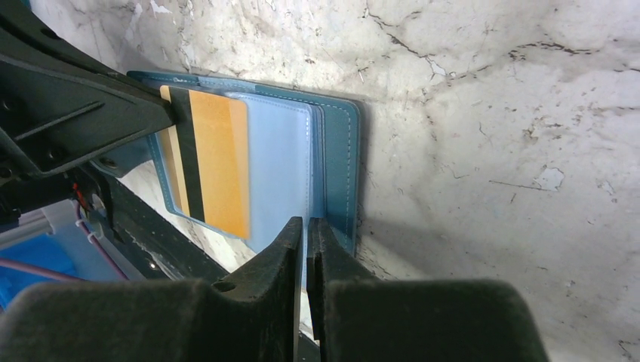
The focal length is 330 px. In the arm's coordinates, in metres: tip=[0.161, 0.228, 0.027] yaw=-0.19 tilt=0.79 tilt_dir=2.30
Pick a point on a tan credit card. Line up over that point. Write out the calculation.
Tan credit card: at (205, 142)
Spot straight below the gripper: (329, 209)
Error right in the image ≈ -0.074 m
Error up in the image ≈ 0.023 m
Image right, in the arm's axes = (cos(yaw), sin(yaw)) = (cos(-0.19), sin(-0.19)) = (0.982, -0.189)
Image up, in the arm's axes = (-sin(yaw), cos(yaw)) = (0.189, 0.982)
Move = error right * image right + error up * image up = -0.074 * (0.982, -0.189) + 0.023 * (0.189, 0.982) = (-0.068, 0.037) m
Goal = tip + move = (0.161, 0.228) + (-0.068, 0.037) = (0.093, 0.265) m
Length of the move = sqrt((-0.068)^2 + 0.037^2) = 0.077 m
Already lined up (within 0.02 m)? 0.077 >= 0.02, so no
